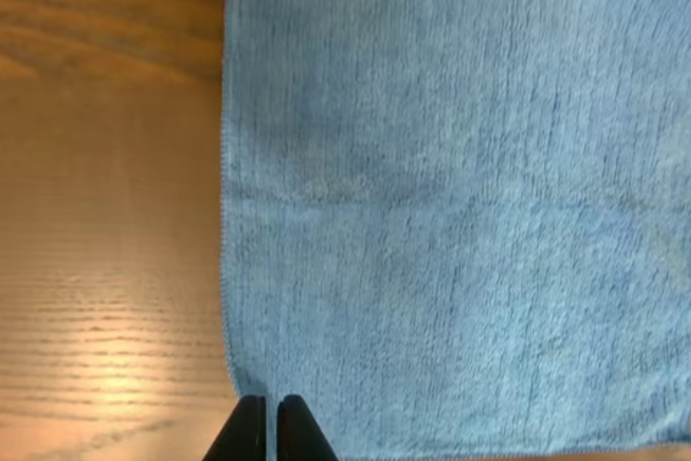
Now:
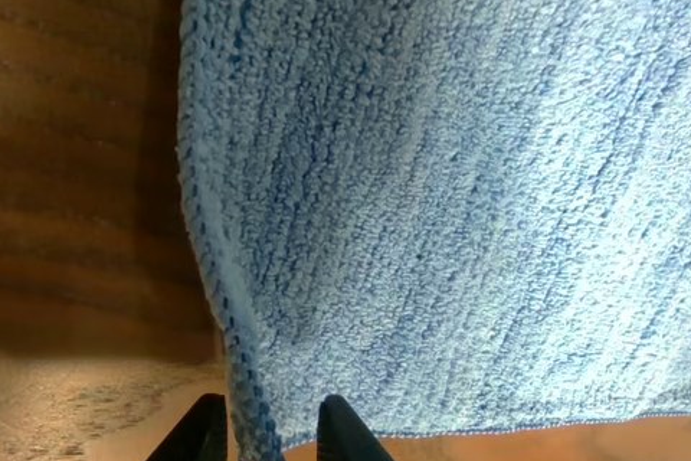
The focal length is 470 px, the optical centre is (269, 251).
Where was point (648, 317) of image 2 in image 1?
[533, 386]
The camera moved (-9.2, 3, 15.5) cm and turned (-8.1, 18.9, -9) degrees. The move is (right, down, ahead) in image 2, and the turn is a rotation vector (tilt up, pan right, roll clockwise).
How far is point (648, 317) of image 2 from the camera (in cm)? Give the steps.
Same point in image 1: (533, 386)
Lens distortion: small
With the camera's turn undone = (533, 386) rotated by (8.1, -18.9, 9) degrees = (336, 329)
Shift in x = 336 − 648 = -312 px
Pixels from centre = 336 − 269 = 67 px
Depth = (focal length × move right − pixels from centre × move ahead) / shift = (470 × (-9.2) − 67 × 15.5) / (-312) = (-4324 − 1038.5) / (-312) = -5362.5 / (-312) = 17.2 cm
